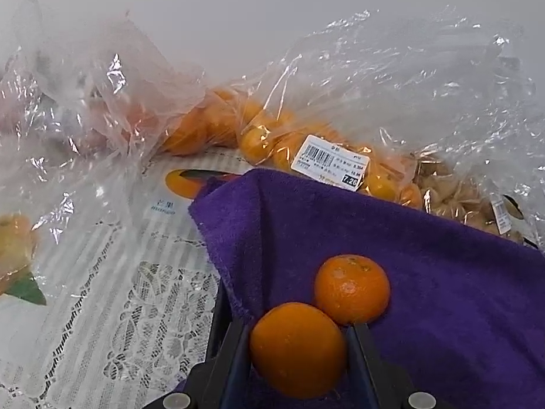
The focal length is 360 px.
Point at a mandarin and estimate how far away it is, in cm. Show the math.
Pixel: (351, 289)
Opposite edges: (313, 287), (390, 293)
Apparent size = √((390 - 313)² + (293 - 287)²) = 77 px
Physical size ≈ 4.1 cm
Distance from the camera = focal length × physical size / apparent size = 360 × 4.1 / 77 = 19.2 cm
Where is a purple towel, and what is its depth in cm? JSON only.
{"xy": [467, 303], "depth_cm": 24.1}
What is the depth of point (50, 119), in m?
0.179
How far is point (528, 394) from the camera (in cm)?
18.8
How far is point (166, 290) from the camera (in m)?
0.184
